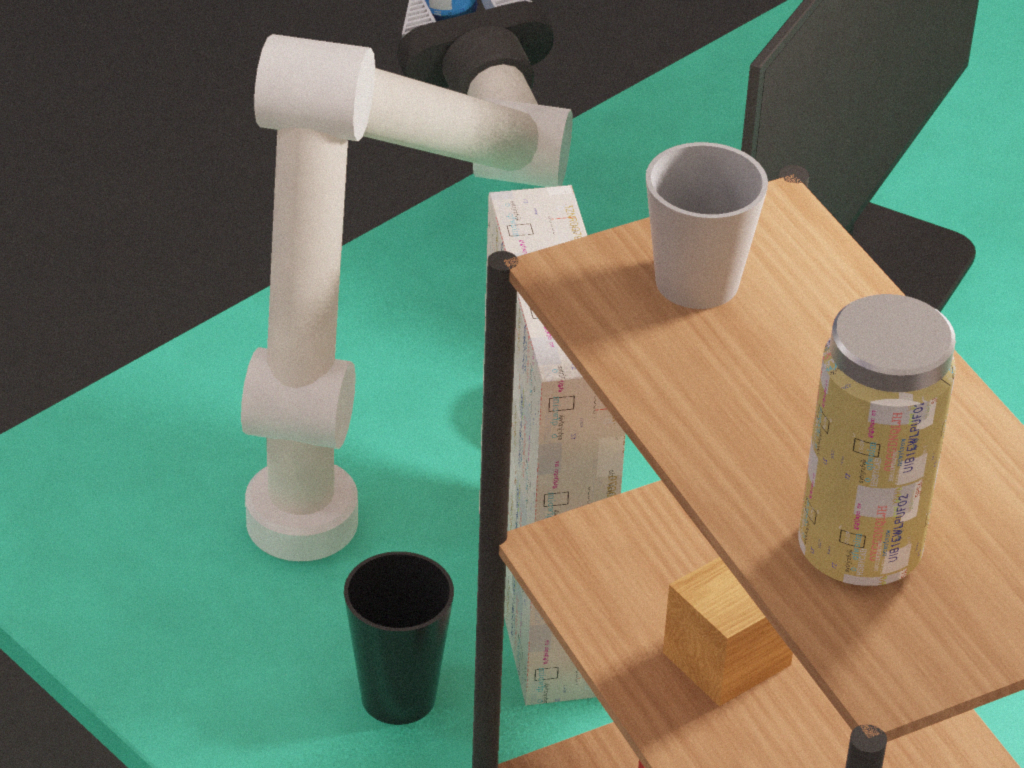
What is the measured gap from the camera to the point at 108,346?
3703 mm

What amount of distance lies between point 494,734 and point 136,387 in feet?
1.63

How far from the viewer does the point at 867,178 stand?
231.9cm

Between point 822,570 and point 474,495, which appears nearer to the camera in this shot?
point 822,570

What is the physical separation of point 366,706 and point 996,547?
641 millimetres

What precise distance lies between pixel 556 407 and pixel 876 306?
45.6 cm

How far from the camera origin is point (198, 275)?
3.81 meters

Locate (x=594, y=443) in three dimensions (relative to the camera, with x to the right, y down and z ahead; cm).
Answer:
(5.4, 3.9, 186.6)

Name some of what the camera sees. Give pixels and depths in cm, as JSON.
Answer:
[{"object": "jar", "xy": [877, 439], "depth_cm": 140.2}, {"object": "cup", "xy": [398, 632], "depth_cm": 193.2}]

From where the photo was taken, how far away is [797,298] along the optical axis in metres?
1.65

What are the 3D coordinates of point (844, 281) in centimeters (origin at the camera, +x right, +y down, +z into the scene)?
(19.4, -6.0, 166.2)

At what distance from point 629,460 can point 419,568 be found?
0.945 feet

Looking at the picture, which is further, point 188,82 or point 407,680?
point 188,82

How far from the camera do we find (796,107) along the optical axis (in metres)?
2.07

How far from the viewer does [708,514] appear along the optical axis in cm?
151.5

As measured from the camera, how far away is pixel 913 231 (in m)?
2.43

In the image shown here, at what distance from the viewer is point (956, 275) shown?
7.825 feet
